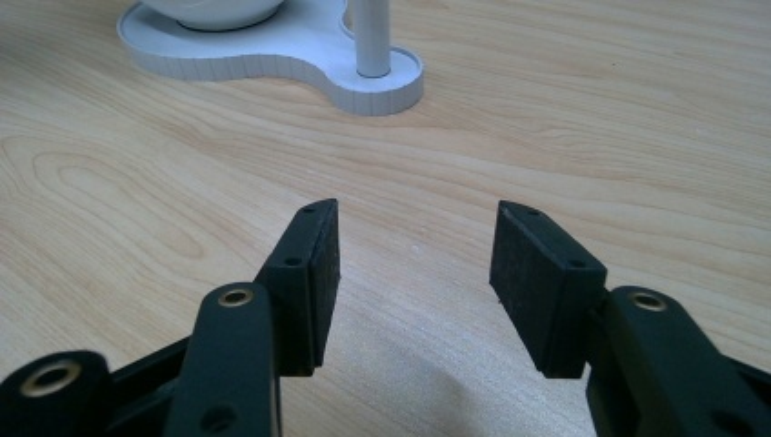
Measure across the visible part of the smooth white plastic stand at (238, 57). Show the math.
True size ≈ 18.7 cm
Edges: (133, 57), (417, 57)
Apparent size = 417 − 133 = 284 px
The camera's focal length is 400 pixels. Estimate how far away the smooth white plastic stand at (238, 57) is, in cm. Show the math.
Depth = focal length × true size / apparent size = 400 × 18.7 / 284 = 26.3 cm
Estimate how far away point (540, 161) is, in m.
0.196
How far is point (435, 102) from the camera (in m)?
0.233
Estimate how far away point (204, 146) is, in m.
0.206
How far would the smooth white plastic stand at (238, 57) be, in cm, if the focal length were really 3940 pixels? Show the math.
Depth = focal length × true size / apparent size = 3940 × 18.7 / 284 = 259.4 cm
